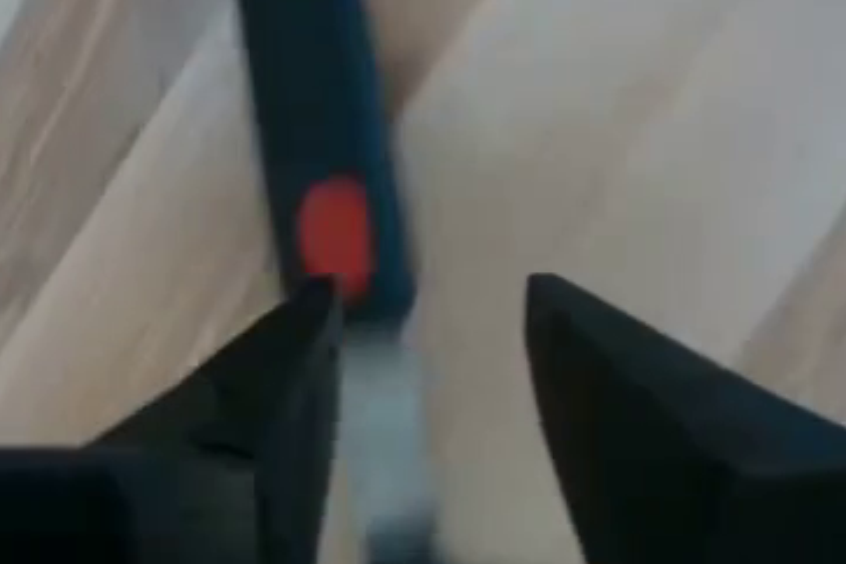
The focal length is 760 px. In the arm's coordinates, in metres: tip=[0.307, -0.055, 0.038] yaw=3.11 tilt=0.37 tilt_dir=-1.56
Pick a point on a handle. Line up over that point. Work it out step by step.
Handle: at (311, 57)
Spot straight below the gripper: (424, 272)
Error right in the picture ≈ -0.021 m
Error up in the picture ≈ 0.042 m
Picture right, in the arm's axes = (cos(yaw), sin(yaw)) = (cos(3.11), sin(3.11)) = (-1.000, 0.032)
Picture up, in the arm's axes = (-sin(yaw), cos(yaw)) = (-0.032, -1.000)
Move = error right × picture right + error up × picture up = -0.021 × (-1.000, 0.032) + 0.042 × (-0.032, -1.000) = (0.020, -0.043) m
Goal = tip + move = (0.307, -0.055) + (0.020, -0.043) = (0.327, -0.098) m
Length of the move = √(0.020² + (-0.043)²) = 0.047 m
Already lined up (within 0.02 m)? 0.047 ≥ 0.02, so no
